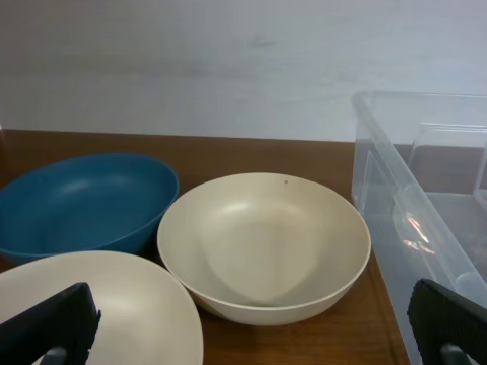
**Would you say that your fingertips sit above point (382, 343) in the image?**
yes

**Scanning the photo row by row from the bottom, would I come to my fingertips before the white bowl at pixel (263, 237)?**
yes

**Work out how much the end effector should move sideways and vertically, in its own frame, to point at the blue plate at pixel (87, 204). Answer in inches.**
8.7 in left, 5.5 in down

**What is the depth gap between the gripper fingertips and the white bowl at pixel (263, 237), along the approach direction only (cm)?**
23.7 cm

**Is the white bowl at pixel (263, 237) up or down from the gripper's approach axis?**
down

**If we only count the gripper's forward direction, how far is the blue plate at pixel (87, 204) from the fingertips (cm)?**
29.9 cm

